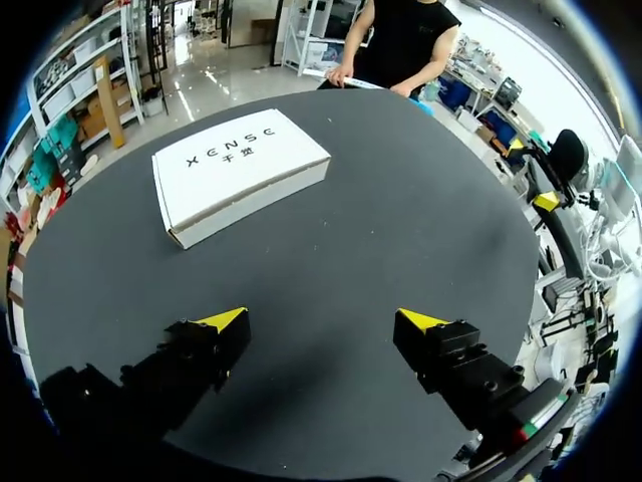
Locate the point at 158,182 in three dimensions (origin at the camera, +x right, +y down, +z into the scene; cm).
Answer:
(-18.4, -6.0, 18.0)

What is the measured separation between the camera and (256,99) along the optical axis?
175.0 cm

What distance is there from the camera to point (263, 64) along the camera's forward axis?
7.791ft

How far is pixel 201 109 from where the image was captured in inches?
61.11

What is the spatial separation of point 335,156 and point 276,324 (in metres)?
0.25

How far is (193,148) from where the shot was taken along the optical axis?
20.8 cm

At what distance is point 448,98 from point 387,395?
14.808ft

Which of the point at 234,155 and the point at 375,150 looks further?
the point at 375,150

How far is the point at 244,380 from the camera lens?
0.15 m

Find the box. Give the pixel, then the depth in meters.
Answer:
[238, 174], 0.200 meters

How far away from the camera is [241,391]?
141mm

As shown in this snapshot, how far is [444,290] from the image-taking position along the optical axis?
22.9cm

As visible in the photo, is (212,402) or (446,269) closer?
(212,402)

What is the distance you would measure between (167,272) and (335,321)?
0.18m

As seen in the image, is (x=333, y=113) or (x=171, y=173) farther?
(x=333, y=113)

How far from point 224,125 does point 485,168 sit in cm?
61.4

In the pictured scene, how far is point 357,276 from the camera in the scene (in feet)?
0.71

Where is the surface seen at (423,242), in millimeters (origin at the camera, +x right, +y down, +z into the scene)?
(133, 9, 258)
